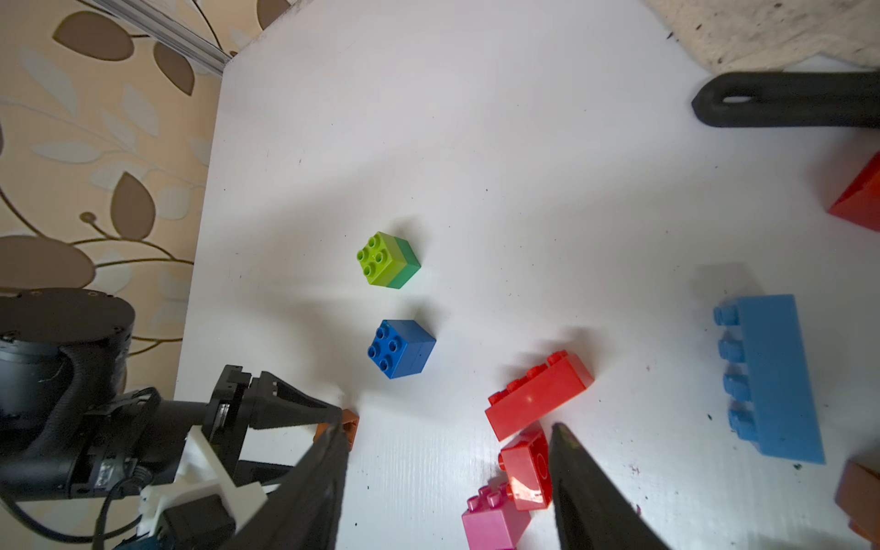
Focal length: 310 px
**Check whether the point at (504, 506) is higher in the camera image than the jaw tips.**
no

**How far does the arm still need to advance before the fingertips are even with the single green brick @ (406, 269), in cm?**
18.1 cm

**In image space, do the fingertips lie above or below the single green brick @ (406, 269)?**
below

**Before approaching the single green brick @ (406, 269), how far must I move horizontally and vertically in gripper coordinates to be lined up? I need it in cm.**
left: 3.8 cm, then down: 3.3 cm

